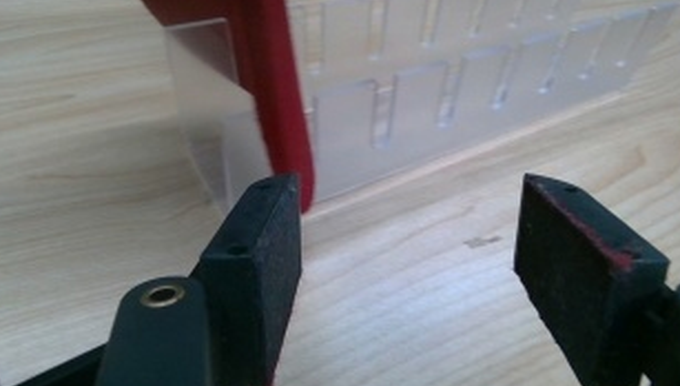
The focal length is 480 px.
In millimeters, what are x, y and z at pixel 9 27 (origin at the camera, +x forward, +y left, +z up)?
(304, 204, 103)

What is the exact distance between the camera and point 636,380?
0.238 ft

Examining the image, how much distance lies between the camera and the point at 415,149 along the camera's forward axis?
24.5cm

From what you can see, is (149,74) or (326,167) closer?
(326,167)

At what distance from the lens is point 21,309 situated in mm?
187

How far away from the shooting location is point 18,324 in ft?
0.600

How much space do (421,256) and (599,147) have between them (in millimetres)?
152

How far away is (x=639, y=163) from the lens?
0.926 feet

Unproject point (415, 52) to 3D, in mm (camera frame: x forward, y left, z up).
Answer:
(288, -46, 86)

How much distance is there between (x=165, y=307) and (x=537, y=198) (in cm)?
6.9

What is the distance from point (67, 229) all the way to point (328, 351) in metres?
0.125

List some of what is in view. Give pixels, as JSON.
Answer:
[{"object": "clear slotted rack", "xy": [426, 96]}]

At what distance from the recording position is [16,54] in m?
0.288

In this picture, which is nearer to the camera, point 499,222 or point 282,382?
point 282,382

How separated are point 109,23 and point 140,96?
8.3 centimetres

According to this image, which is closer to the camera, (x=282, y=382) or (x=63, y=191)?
(x=282, y=382)

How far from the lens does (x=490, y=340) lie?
0.195 m

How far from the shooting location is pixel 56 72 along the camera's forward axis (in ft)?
0.922
